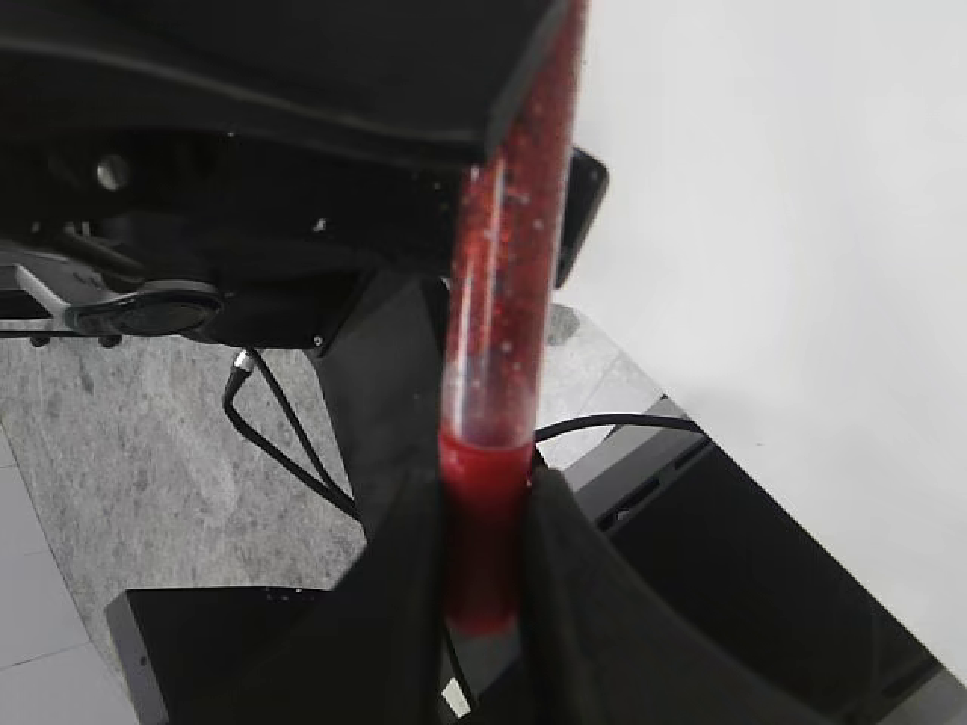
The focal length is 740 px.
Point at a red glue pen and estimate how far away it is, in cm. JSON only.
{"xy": [508, 230], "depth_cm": 9.3}
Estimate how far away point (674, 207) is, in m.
0.390
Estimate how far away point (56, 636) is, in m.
2.257
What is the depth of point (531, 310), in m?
0.097
